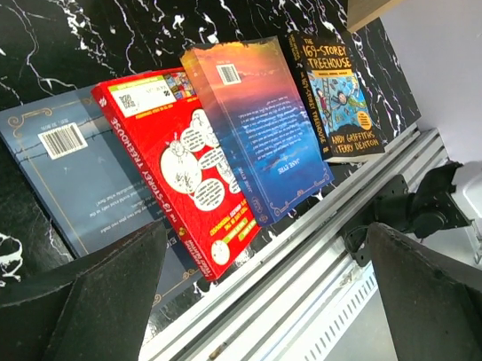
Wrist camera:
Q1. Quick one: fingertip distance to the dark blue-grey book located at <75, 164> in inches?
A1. 8.9 inches

